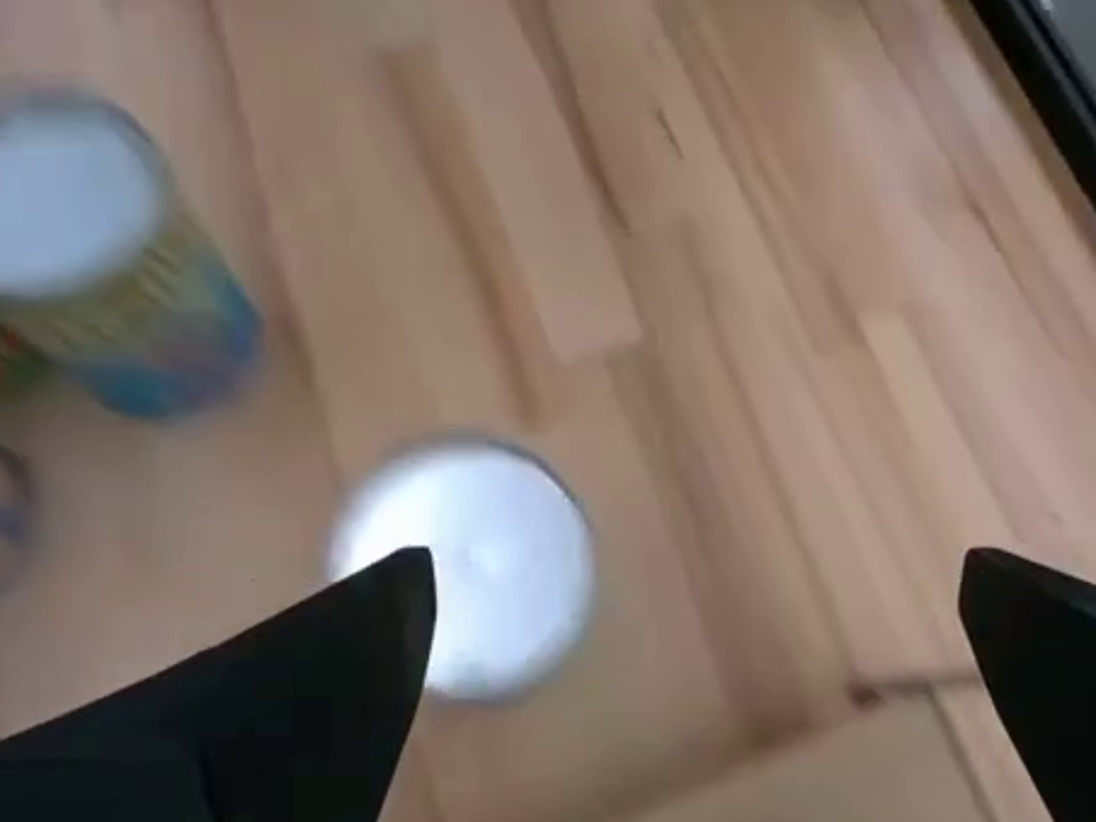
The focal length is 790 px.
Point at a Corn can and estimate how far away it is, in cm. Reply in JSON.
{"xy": [56, 231], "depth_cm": 21.7}
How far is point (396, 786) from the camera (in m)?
0.269
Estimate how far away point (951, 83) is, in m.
0.420
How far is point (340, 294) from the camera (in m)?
0.326
